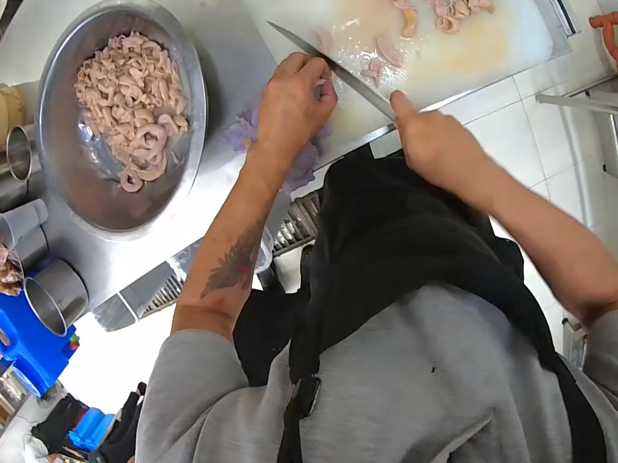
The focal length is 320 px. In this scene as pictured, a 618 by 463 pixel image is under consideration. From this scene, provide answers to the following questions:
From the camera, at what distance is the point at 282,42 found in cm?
38.2

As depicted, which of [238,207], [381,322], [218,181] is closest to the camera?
[381,322]

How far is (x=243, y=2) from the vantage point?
1.245ft

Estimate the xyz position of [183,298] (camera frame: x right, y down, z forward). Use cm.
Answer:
(-15.8, 8.3, 36.9)

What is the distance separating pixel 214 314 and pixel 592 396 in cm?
39.6

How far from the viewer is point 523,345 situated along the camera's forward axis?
202mm

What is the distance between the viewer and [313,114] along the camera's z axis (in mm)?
351

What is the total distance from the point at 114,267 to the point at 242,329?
3.740 feet

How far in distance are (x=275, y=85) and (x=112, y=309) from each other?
1.474 metres

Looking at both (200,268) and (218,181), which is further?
(218,181)

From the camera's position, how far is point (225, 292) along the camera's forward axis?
1.226 ft

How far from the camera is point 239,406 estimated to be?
196 mm

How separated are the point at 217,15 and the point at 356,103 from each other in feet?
0.849

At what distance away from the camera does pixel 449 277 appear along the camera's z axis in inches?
10.49

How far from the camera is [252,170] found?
36.0 cm

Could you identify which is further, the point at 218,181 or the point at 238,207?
the point at 218,181

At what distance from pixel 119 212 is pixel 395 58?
20.55 inches

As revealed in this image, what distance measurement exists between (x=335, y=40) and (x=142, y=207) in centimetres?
42.2

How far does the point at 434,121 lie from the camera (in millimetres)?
315

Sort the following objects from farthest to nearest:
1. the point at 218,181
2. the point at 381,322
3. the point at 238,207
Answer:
the point at 218,181
the point at 238,207
the point at 381,322

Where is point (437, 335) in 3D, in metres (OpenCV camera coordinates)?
(0.098, 0.081, 0.220)

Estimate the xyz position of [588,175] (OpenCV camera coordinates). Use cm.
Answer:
(148.2, -30.5, 118.0)
